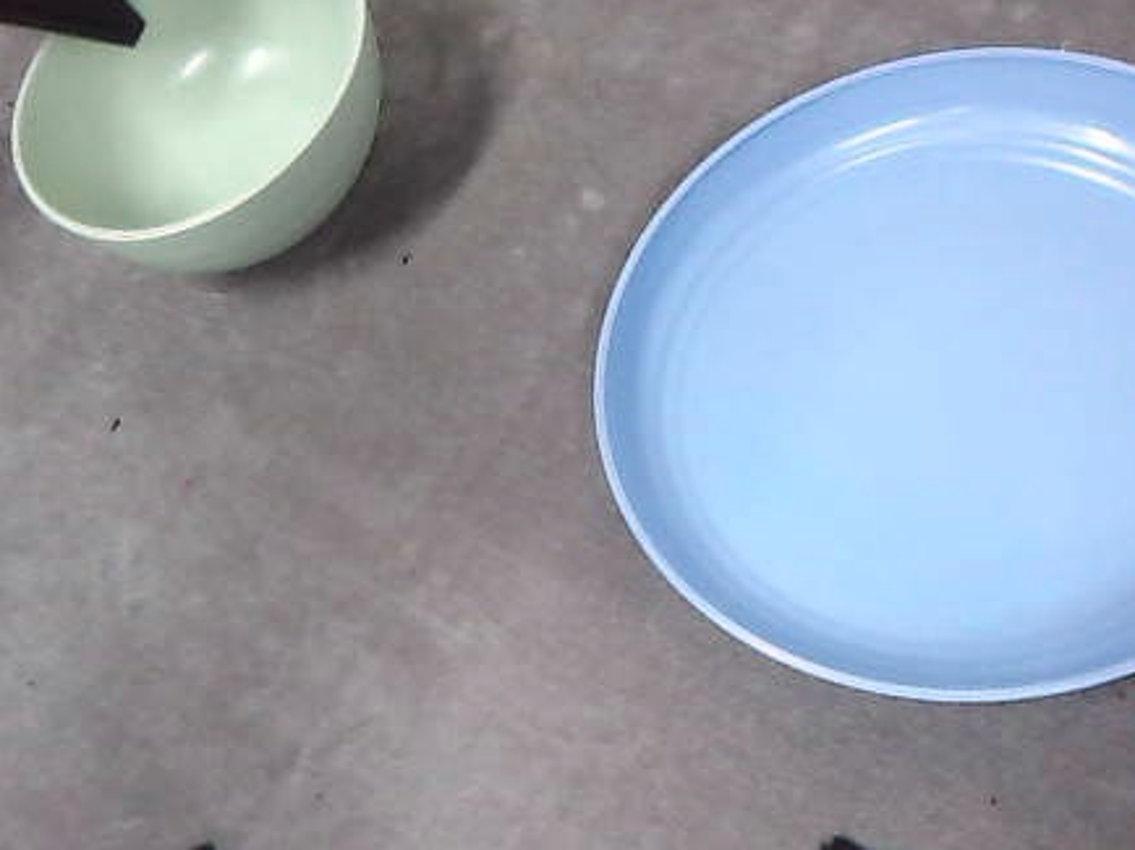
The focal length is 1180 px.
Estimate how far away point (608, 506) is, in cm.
36.6
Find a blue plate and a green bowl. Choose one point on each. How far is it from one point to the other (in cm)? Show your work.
Blue plate: pixel (968, 367), depth ≈ 34.5 cm
Green bowl: pixel (200, 121), depth ≈ 44.7 cm
Difference in the image plane ≈ 27.6 cm
Depth difference = 44.7 − 34.5 = 10.2 cm
Total distance = √(difference in the image plane² + depth difference²) = √(27.6² + 10.2²) = 29.4 cm
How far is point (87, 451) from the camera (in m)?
0.43
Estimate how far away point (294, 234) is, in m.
0.40
